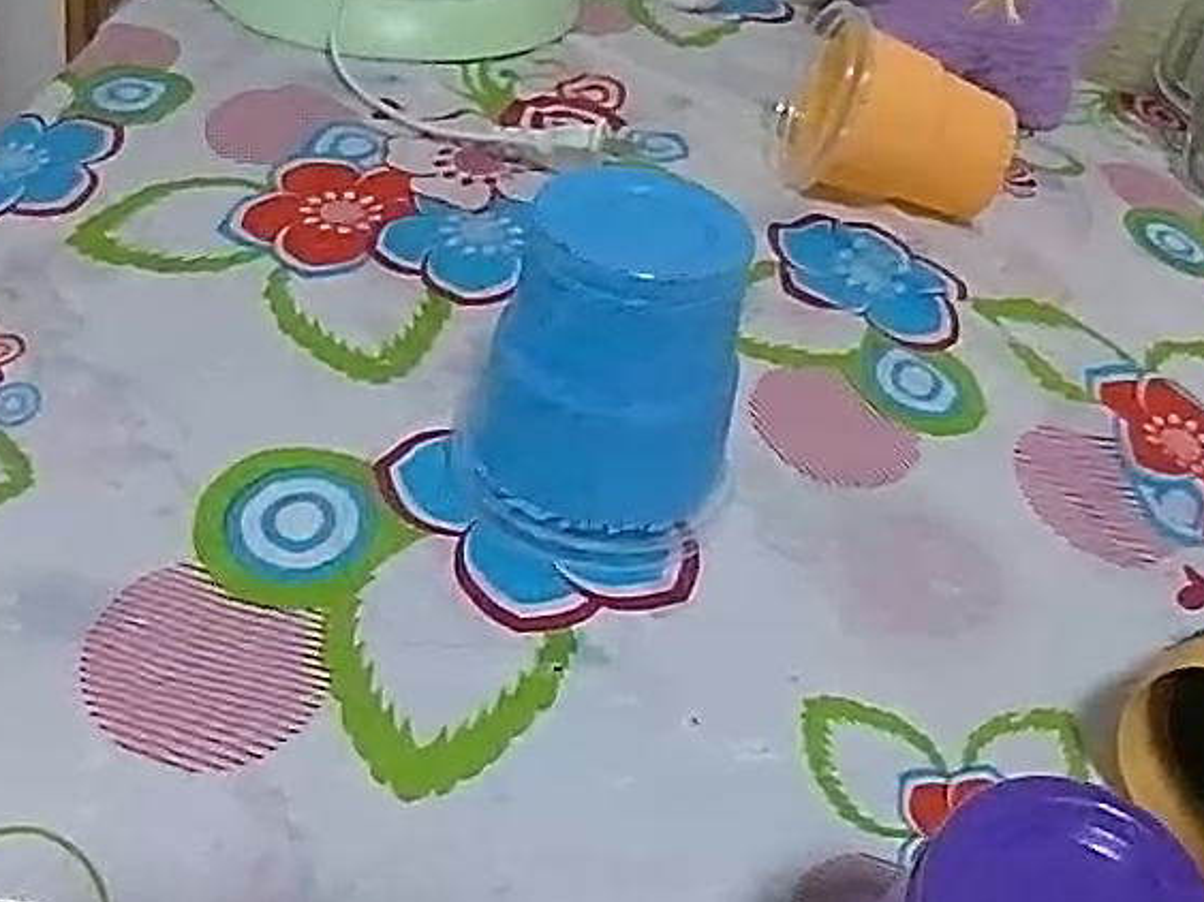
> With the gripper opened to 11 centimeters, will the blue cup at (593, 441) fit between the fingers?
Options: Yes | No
Yes
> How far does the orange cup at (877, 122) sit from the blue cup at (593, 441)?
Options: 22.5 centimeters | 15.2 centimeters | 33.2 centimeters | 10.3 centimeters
22.5 centimeters
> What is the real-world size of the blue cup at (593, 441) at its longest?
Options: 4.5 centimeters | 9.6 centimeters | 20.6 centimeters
9.6 centimeters
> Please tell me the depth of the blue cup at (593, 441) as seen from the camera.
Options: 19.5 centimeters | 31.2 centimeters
31.2 centimeters
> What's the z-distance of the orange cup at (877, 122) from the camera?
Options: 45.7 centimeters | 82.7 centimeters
45.7 centimeters
